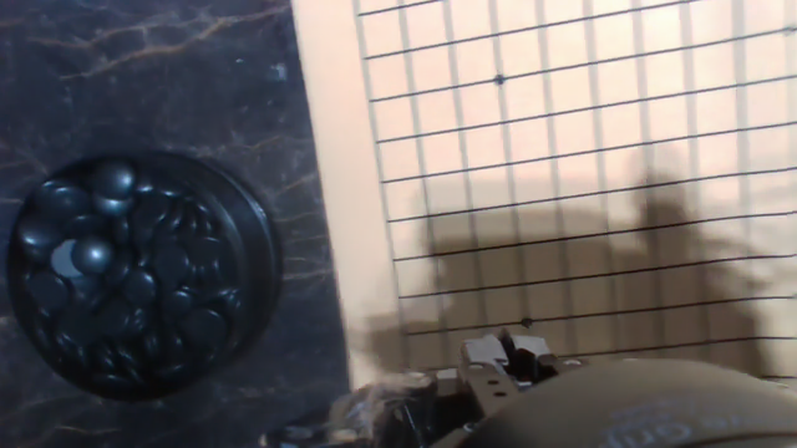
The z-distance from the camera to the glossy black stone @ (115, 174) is 28 cm.
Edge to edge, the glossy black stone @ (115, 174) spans 2 cm.
